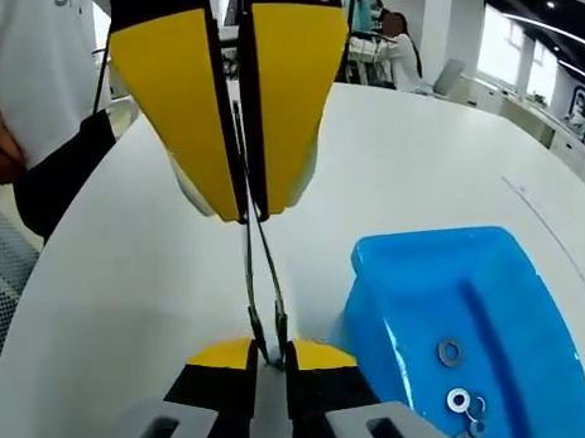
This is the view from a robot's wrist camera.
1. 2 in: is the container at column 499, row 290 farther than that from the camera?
Yes.
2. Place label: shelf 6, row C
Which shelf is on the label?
Shelf 6
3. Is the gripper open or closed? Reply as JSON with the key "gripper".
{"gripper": "closed"}
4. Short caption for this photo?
Robot gripper at a white table
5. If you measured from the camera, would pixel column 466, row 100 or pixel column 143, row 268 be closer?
pixel column 143, row 268
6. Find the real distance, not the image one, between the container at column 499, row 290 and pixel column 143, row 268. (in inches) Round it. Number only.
10
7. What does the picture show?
A yellow and black gripper holds thin metal tweezers over a white table, next to a blue bin with a few metal washers in it, with people in the background.
